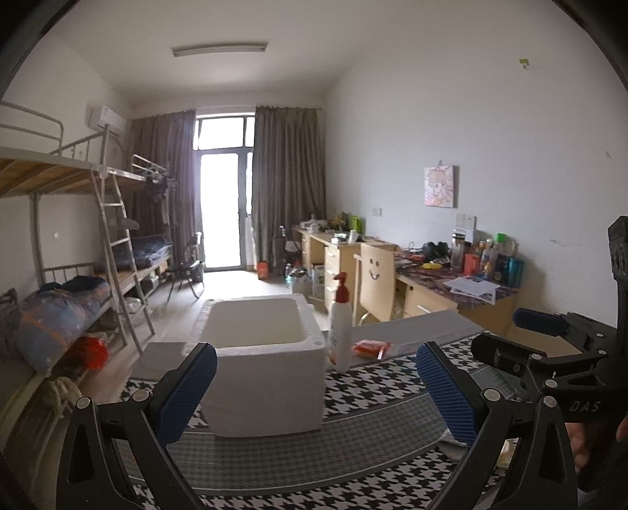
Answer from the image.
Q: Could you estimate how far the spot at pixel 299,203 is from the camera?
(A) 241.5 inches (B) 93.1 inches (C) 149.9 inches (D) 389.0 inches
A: C
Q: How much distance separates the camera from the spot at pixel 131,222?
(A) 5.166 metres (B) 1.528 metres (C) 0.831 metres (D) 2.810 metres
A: B
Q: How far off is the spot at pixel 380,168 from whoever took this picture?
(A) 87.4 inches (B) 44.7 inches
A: A
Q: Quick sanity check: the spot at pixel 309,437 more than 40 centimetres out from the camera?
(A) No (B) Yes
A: A
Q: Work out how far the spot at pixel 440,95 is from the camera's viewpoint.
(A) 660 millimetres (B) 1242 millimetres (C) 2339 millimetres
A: B
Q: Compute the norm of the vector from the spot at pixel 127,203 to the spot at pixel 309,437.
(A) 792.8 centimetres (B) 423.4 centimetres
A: B
